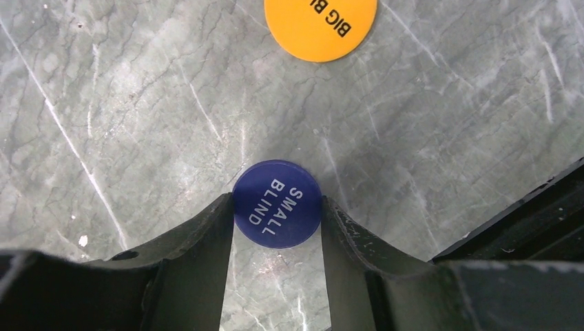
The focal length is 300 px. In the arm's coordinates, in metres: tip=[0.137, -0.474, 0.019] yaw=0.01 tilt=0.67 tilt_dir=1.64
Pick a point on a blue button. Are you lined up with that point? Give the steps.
Blue button: pixel (278, 203)
Where the gripper would land, going straight down: (278, 202)
Offset right in the picture ≈ 0.000 m
Offset up in the picture ≈ 0.002 m
Picture right, in the arm's axes = (cos(yaw), sin(yaw)) = (cos(0.01), sin(0.01)) = (1.000, 0.010)
Picture up, in the arm's axes = (-sin(yaw), cos(yaw)) = (-0.010, 1.000)
Move = offset right · picture right + offset up · picture up = 0.000 · (1.000, 0.010) + 0.002 · (-0.010, 1.000) = (0.000, 0.002) m
Target = tip + move = (0.137, -0.474) + (0.000, 0.002) = (0.137, -0.472) m
Distance to move = √(0.000² + 0.002²) = 0.002 m
Lined up (within 0.02 m)? 0.002 < 0.02, so yes
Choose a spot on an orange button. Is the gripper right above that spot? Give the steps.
Orange button: pixel (321, 28)
Where the gripper would land, going straight down: (278, 202)
Offset right in the picture ≈ 0.019 m
Offset up in the picture ≈ 0.081 m
Picture right, in the arm's axes = (cos(yaw), sin(yaw)) = (cos(0.01), sin(0.01)) = (1.000, 0.010)
Picture up, in the arm's axes = (-sin(yaw), cos(yaw)) = (-0.010, 1.000)
Move = offset right · picture right + offset up · picture up = 0.019 · (1.000, 0.010) + 0.081 · (-0.010, 1.000) = (0.018, 0.081) m
Target = tip + move = (0.137, -0.474) + (0.018, 0.081) = (0.155, -0.393) m
Distance to move = √(0.018² + 0.081²) = 0.083 m
Lined up (within 0.02 m)? 0.083 ≥ 0.02, so no
